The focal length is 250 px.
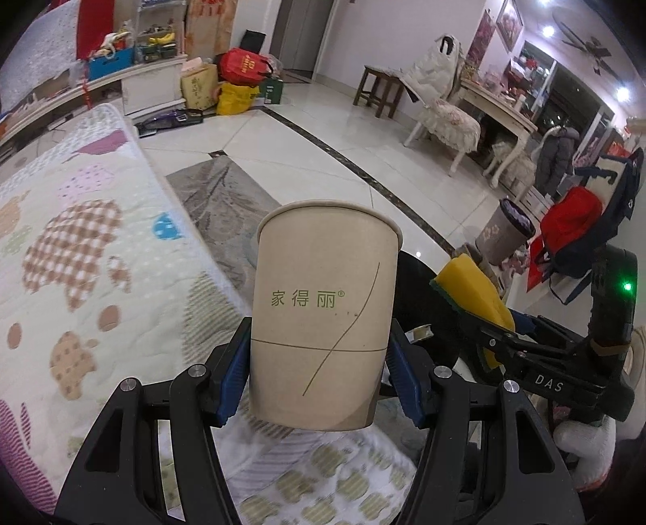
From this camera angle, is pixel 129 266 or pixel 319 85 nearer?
pixel 129 266

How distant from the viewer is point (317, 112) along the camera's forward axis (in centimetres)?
180.4

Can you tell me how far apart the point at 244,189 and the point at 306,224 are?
0.99m

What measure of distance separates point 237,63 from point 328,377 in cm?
180.4

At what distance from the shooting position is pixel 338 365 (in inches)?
3.28

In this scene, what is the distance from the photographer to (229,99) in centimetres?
136.6

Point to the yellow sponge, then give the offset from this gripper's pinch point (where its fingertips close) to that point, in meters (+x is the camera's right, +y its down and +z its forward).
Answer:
(472,295), offset (0.120, -0.011, 0.037)

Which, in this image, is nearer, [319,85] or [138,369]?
[138,369]

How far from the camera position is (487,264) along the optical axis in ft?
3.11

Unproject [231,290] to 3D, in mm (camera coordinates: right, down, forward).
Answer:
(-60, 18, 163)

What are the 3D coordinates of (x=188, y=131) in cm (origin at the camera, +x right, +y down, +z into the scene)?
(-81.1, -82.2, 122.3)

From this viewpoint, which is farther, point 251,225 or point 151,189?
point 251,225

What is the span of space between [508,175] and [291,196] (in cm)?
245.0

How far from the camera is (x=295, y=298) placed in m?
0.09

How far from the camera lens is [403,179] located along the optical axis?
1376 millimetres

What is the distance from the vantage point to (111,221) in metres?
0.17

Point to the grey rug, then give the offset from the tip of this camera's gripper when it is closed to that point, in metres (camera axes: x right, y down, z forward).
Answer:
[226,202], offset (-0.365, -0.279, 0.781)

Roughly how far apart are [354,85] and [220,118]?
1.84m

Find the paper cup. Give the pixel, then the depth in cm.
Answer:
[323,319], 8.6 cm

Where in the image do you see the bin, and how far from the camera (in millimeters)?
(420,283), 354 millimeters

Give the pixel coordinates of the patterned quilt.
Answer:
(81, 250)

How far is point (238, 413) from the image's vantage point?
115 millimetres
